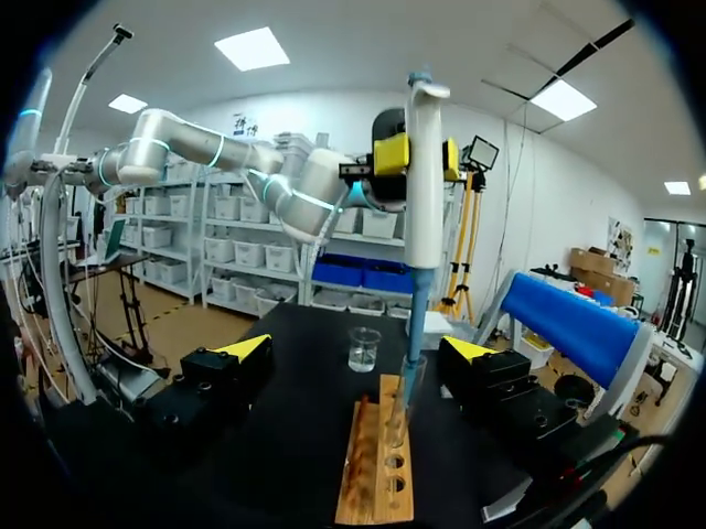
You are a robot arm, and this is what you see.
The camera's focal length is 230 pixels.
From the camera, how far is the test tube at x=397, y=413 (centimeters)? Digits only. 18.1
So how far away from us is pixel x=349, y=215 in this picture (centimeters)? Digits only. 182.0
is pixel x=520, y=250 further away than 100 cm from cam Yep
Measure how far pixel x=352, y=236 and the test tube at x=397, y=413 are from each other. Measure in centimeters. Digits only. 170.5
